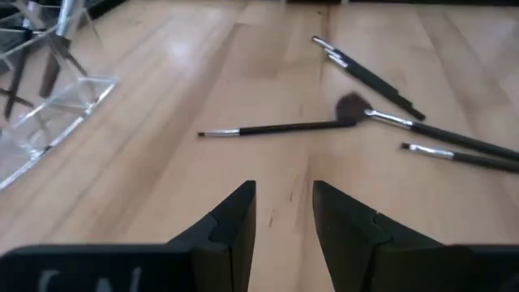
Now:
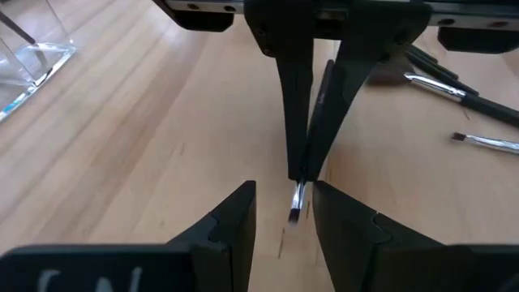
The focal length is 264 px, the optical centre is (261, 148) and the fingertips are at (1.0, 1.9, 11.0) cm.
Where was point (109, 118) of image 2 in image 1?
[144, 137]
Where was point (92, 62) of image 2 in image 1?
[130, 92]
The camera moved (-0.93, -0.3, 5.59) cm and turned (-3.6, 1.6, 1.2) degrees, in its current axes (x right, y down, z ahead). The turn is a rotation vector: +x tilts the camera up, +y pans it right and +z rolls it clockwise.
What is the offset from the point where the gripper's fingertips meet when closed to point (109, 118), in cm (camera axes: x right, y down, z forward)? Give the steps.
Same point in image 1: (144, 137)
Lens distortion: small
Corrected for the turn = (144, 137) rotated by (3.6, -1.6, -1.2) degrees = (134, 123)
Shift in x = 134 - 109 = 25 px
Pixels from centre = 134 - 261 = -127 px
Depth = (focal length * move right - pixels from centre * move ahead) / shift = (264 * (-0.93) - (-127) * 5.59) / 25 = (-245.52 - (-709.93)) / 25 = 464.41 / 25 = 18.6 cm
Right of the camera = (x - centre x) * depth / focal length = (109 - 261) * 18.6 / 264 = -10.7 cm
Down from the camera = (y - centre y) * depth / focal length = (118 - 148) * 18.6 / 264 = -2.1 cm
Offset = (right, down, depth) - fingertips = (-10.7, -2.1, 18.6) - (1.0, 1.9, 11.0) = (-11.7, -4.0, 7.6) cm
If I closed now, would that point be between the fingertips? no
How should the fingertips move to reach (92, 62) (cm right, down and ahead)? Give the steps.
Same point in image 1: (130, 92)
Lens distortion: small
Corrected for the turn = (130, 92) rotated by (3.6, -1.6, -1.2) degrees = (117, 76)
Shift in x = 117 - 92 = 25 px
Pixels from centre = 117 - 261 = -144 px
Depth = (focal length * move right - pixels from centre * move ahead) / shift = (264 * (-0.93) - (-144) * 5.59) / 25 = (-245.52 - (-804.96)) / 25 = 559.44 / 25 = 22.4 cm
Right of the camera: about -14.6 cm
Down from the camera: about -7.4 cm
Offset = (right, down, depth) - fingertips = (-14.6, -7.4, 22.4) - (1.0, 1.9, 11.0) = (-15.6, -9.3, 11.4) cm
If I closed now, would that point be between the fingertips? no
